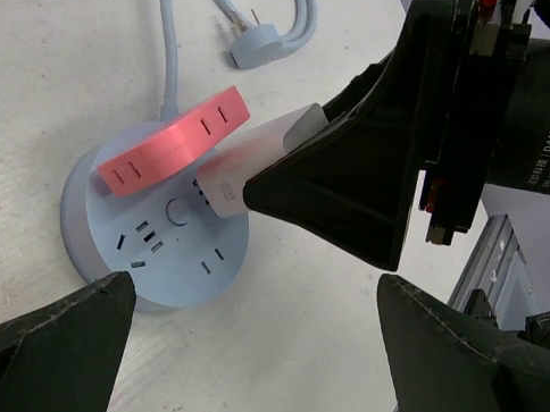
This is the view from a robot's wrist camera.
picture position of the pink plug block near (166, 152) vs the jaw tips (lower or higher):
higher
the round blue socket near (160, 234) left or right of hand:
left
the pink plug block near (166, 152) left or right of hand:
left
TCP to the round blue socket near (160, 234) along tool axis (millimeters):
61
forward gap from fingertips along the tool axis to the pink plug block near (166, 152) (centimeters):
5.3
